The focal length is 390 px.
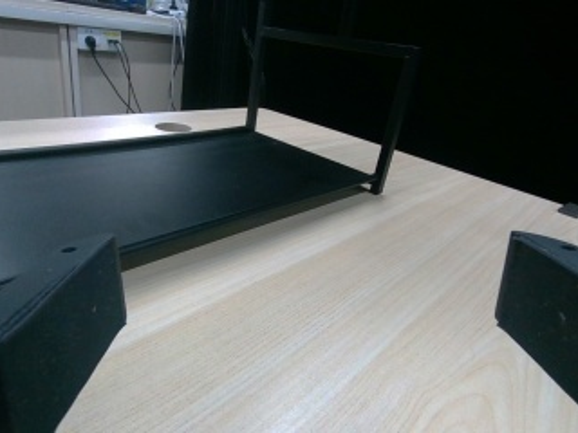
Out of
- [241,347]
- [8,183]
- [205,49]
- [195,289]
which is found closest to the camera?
[241,347]

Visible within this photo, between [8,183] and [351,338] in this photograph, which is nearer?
[351,338]

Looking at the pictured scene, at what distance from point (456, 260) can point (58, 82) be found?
164.6 cm

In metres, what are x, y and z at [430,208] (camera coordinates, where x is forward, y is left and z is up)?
(0.420, -0.150, 0.009)

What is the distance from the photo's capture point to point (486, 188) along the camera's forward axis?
1.721 feet

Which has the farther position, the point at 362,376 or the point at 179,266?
the point at 179,266

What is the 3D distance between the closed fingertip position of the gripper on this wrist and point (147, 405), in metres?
0.10

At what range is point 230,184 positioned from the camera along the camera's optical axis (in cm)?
36.1

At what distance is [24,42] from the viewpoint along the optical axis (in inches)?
53.09

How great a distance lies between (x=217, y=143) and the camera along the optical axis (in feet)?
1.54

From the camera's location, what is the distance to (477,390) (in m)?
0.19

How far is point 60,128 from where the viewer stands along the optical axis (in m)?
0.47

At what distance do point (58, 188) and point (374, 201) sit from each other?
29.3cm

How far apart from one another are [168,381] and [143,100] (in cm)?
178.7

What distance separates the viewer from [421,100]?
3.581ft

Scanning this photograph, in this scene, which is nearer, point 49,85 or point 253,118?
point 253,118

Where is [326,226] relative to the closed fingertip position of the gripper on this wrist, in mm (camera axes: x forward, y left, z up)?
(225, -25, -1)

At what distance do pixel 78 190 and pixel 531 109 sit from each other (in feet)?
3.16

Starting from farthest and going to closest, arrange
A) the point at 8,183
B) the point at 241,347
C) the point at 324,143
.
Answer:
the point at 324,143 > the point at 8,183 > the point at 241,347

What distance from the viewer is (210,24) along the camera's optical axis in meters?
1.37

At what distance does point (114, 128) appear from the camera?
502 millimetres

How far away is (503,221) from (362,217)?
169 mm

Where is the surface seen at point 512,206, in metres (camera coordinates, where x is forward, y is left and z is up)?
(0.469, -0.264, 0.012)

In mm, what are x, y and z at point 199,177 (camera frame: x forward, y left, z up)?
(364, 84, 36)

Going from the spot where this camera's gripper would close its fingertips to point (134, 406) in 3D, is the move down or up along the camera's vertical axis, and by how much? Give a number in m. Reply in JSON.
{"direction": "down", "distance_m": 0.068}

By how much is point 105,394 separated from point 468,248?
303 mm

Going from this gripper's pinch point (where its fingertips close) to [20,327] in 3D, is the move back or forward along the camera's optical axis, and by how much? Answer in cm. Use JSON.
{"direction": "back", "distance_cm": 5.9}
